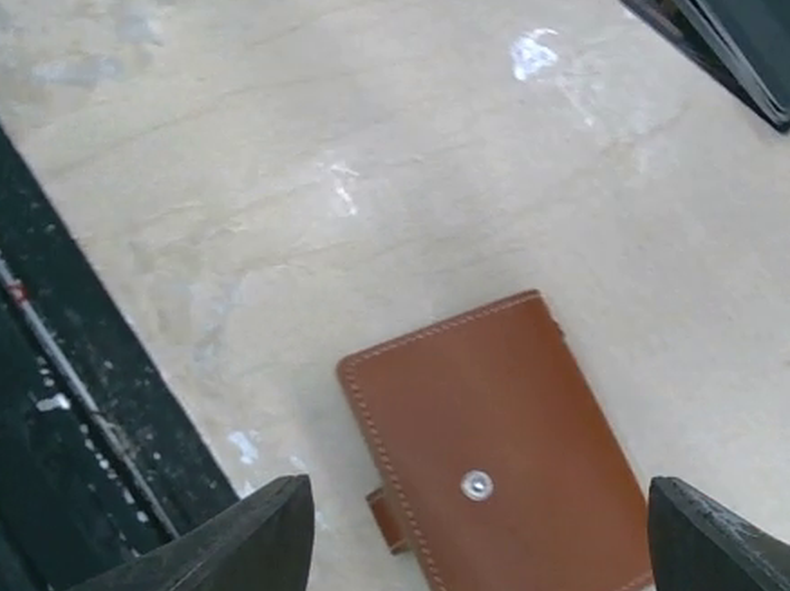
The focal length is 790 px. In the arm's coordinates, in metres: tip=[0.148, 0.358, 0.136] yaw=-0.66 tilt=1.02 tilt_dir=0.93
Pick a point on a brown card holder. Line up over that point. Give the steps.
Brown card holder: at (510, 497)
Spot straight below the gripper: (492, 512)
Gap right in the picture: about 0.006 m
Gap up in the picture: about 0.004 m
Picture right, in the arm's axes = (cos(yaw), sin(yaw)) = (cos(-0.66), sin(-0.66)) = (0.790, -0.613)
Picture up, in the arm's axes = (-sin(yaw), cos(yaw)) = (0.613, 0.790)
Move = gap right * picture right + gap up * picture up = 0.006 * (0.790, -0.613) + 0.004 * (0.613, 0.790) = (0.007, -0.001) m
Goal = tip + move = (0.148, 0.358) + (0.007, -0.001) = (0.155, 0.357) m
Length of the move = sqrt(0.007^2 + (-0.001)^2) = 0.007 m
Lined up to begin with (within 0.02 m)? 0.007 < 0.02, so yes
